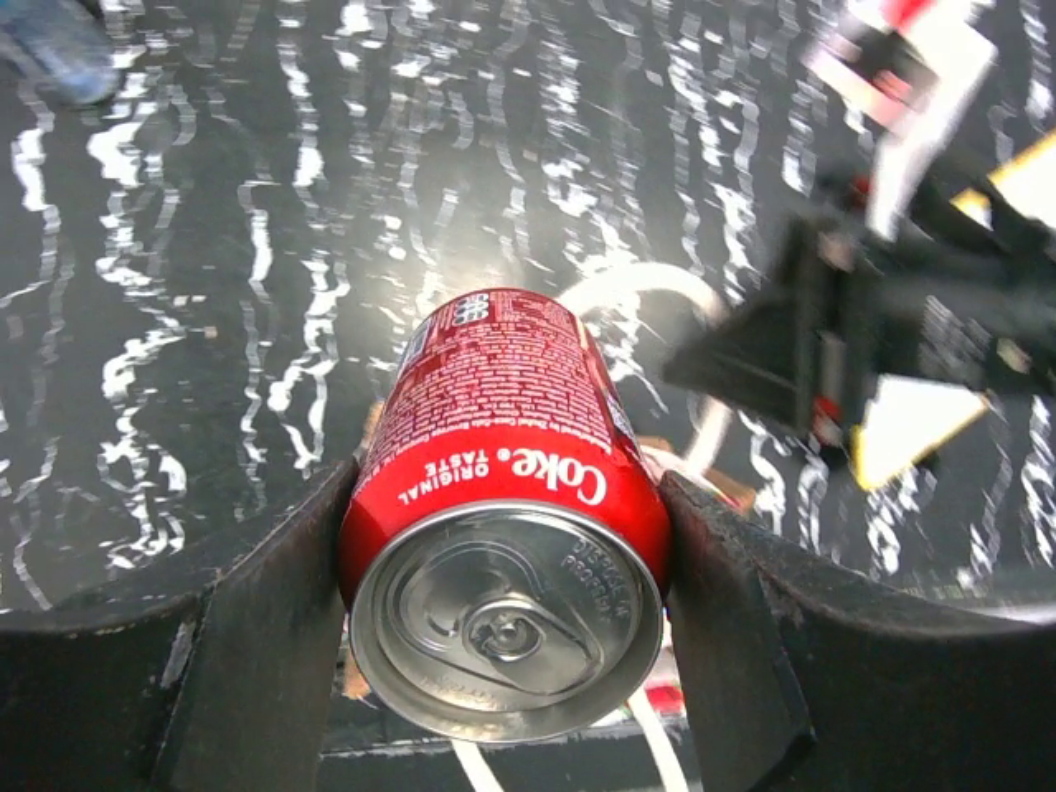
In this image, the depth of the red can at (507,528) is roughly 10.3 centimetres.
The red can at (507,528) measures 5.9 centimetres across.
